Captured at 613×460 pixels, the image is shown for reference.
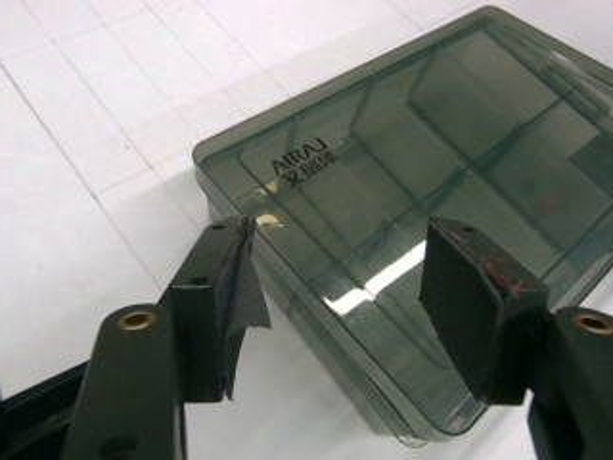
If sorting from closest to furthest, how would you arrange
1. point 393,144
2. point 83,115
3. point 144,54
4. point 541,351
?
point 541,351 < point 393,144 < point 83,115 < point 144,54

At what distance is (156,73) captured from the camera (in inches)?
9.19

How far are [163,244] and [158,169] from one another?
0.136ft

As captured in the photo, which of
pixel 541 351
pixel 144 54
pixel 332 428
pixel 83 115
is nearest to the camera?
pixel 541 351

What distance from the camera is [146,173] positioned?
205mm

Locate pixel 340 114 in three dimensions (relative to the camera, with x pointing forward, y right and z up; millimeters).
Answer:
(191, 15, 53)

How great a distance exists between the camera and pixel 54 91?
8.52 inches

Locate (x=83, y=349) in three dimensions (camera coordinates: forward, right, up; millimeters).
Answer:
(164, -90, -48)

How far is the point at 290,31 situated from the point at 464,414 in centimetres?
23.9

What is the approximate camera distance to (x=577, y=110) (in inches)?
8.90

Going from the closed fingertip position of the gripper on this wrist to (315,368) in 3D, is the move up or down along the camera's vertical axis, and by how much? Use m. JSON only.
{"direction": "down", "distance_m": 0.052}

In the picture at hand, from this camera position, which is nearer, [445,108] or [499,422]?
[499,422]

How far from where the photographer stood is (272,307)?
7.33 inches

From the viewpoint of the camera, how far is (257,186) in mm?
161

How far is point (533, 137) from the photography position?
0.688 ft

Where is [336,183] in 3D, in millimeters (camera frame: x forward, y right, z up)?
(171, 12, 19)

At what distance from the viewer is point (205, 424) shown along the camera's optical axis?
16.1 centimetres

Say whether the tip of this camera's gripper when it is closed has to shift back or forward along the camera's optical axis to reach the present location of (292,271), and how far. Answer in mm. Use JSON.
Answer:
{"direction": "forward", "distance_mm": 36}

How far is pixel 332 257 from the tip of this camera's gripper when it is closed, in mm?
42

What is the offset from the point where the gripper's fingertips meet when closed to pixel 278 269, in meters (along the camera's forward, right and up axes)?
(0.039, -0.017, -0.007)

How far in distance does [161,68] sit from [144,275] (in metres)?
0.13

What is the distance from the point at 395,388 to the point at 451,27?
0.631 feet

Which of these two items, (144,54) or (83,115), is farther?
(144,54)

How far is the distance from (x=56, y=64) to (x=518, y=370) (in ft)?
0.85

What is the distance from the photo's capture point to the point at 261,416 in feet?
0.54

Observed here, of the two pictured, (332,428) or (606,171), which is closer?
(332,428)

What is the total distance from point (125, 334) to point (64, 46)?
0.771 ft
